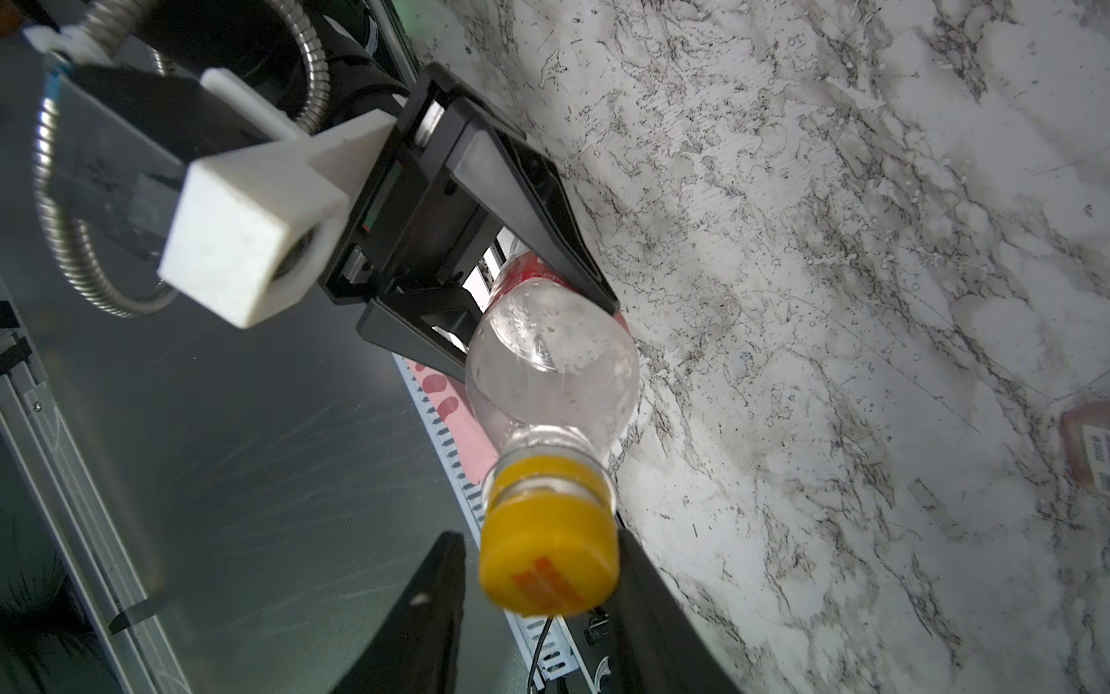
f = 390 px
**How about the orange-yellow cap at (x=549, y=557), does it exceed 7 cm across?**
No.

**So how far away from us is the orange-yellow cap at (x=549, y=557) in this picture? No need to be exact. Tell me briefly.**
I'd estimate 7 cm.

